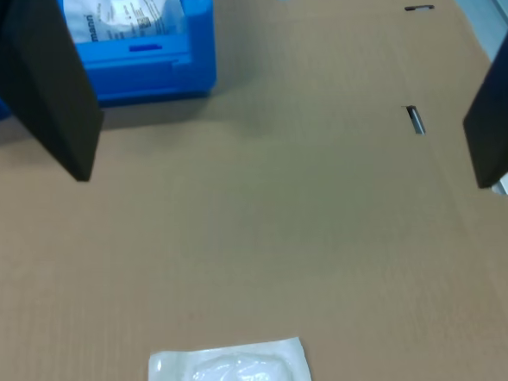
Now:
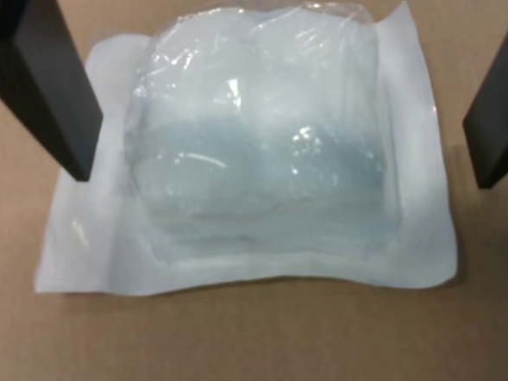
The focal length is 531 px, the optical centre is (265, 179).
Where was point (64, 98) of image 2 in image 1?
out of view
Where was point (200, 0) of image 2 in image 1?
[200, 317]
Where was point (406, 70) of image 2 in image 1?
[300, 371]
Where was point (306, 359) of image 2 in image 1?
out of view
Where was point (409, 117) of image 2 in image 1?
out of view
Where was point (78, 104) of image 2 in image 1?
out of view
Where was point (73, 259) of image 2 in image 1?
out of view
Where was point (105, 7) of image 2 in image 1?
[150, 320]
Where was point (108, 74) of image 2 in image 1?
[158, 371]
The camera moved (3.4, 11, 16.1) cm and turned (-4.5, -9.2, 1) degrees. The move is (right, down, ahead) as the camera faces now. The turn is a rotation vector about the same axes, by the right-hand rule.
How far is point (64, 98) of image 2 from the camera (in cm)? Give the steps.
In image 1: out of view, so can't triangulate
Depth by eye ≈ 9.9 cm
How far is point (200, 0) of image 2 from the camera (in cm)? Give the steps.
In image 1: (200, 317)
Lens distortion: small
Without the rotation = (200, 317) rotated by (4.5, 9.2, -1) degrees = (288, 273)
Disparity in y = 273 - 0 = 273 px
Pixels from centre = 273 - 179 = 94 px
Depth = (focal length · move down - pixels from centre · move ahead) / disparity = (531 · 11 - 94 · 16.1) / 273 = (5841 - 1513.4) / 273 = 4327.6 / 273 = 15.9 cm
